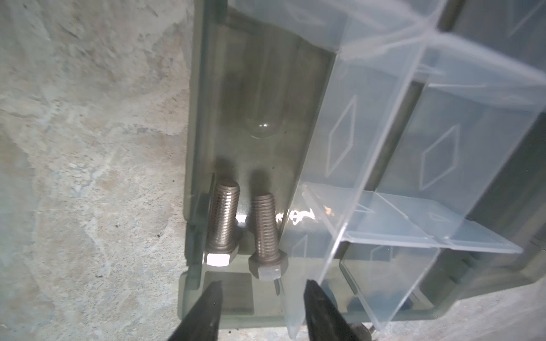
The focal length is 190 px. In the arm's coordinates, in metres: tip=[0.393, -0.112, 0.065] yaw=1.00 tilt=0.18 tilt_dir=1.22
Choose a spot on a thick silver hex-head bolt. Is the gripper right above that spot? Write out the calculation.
Thick silver hex-head bolt: at (268, 262)
Where the gripper would land: (254, 235)
Gap right in the image ≈ 0.008 m
Gap up in the image ≈ -0.014 m
Image right, in the arm's axes = (cos(yaw), sin(yaw)) = (cos(1.00), sin(1.00)) = (0.540, 0.841)
Image up, in the arm's axes = (-sin(yaw), cos(yaw)) = (-0.841, 0.540)
Move = gap right × image right + gap up × image up = 0.008 × (0.540, 0.841) + (-0.014) × (-0.841, 0.540) = (0.016, -0.001) m
New position = tip + move = (0.393, -0.112) + (0.016, -0.001) = (0.409, -0.113) m
Distance to move = √(0.016² + (-0.001)²) = 0.016 m
Lined up (within 0.02 m)? 0.016 < 0.02, so yes
